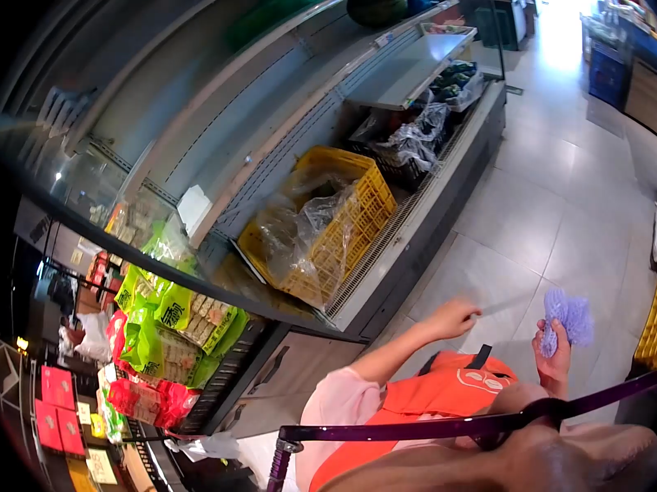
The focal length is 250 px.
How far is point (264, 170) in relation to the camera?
108.5 cm

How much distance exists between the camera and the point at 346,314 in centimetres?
102.6

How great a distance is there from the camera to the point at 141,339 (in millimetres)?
540

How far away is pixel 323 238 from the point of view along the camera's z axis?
34.64 inches

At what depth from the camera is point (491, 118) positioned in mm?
1237

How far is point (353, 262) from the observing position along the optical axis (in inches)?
43.71

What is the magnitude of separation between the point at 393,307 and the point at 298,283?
2.227 ft

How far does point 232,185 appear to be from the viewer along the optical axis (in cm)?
66.7

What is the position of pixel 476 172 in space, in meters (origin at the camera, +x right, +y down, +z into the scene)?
(0.952, -0.486, 1.387)

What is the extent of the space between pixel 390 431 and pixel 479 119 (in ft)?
4.971

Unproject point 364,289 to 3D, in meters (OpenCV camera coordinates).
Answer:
(0.149, 0.179, 1.030)

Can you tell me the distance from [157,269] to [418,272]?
4.225 feet

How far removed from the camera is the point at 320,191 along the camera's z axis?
3.708 feet

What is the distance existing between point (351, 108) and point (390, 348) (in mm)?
1186

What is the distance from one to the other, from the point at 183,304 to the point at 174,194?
524 millimetres

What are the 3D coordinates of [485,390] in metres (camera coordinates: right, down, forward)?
(0.194, 0.184, 0.231)

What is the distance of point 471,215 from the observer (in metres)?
1.482
